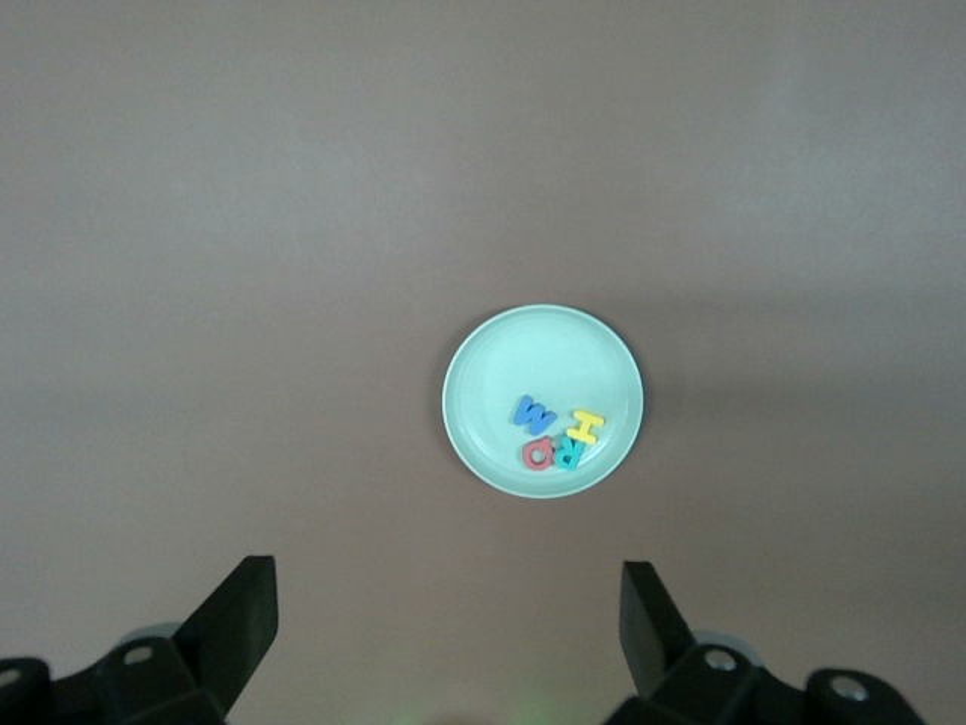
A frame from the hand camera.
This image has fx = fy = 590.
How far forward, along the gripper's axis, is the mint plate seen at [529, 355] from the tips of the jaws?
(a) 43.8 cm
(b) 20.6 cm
a

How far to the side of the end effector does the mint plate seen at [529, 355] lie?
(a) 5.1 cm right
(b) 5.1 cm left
a

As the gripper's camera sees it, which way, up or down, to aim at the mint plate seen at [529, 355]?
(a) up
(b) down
a

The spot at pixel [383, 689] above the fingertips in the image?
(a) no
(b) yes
a

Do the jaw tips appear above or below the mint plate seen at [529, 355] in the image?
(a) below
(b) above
a

